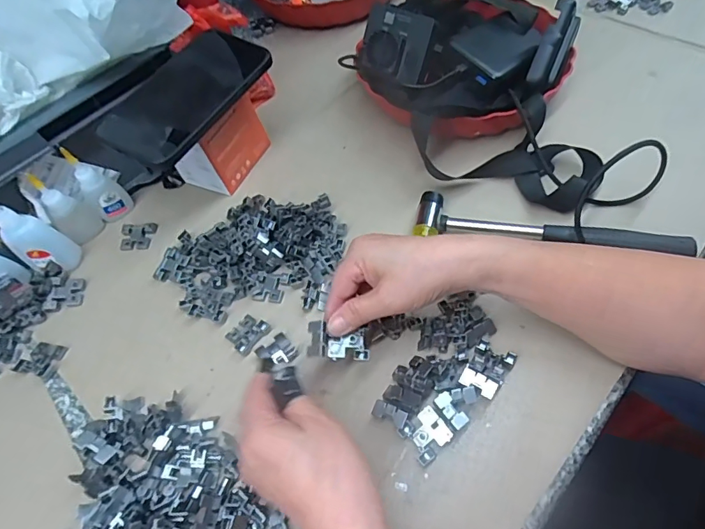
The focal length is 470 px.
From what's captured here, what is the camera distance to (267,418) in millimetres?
292

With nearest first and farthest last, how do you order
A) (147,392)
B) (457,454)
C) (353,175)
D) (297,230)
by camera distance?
(457,454) < (147,392) < (297,230) < (353,175)

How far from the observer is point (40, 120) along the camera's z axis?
45.2 cm

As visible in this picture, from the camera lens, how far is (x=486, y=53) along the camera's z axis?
18.52 inches

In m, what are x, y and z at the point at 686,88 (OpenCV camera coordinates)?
(0.403, -0.214, 0.517)

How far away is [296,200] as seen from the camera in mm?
506

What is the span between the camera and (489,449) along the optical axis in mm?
332

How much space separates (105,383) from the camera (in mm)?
431

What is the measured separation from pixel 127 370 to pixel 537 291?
35.0 cm

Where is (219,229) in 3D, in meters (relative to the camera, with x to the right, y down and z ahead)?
(-0.130, -0.035, 0.498)

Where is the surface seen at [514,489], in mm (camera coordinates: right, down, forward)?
(114, 158, 314)

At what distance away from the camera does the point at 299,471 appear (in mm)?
267

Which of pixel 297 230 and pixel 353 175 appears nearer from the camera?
pixel 297 230

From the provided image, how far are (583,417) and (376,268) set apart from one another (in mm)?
192

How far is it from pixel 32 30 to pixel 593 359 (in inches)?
20.56

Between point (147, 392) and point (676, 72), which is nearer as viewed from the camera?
point (147, 392)

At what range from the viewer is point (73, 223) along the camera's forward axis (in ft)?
1.678

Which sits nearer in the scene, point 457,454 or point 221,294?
point 457,454

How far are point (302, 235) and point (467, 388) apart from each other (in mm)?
211

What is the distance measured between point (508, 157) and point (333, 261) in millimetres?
207

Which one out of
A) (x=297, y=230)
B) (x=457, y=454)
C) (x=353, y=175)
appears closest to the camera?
(x=457, y=454)

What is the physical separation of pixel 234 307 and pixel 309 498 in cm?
21.9

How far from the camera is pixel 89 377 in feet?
1.435
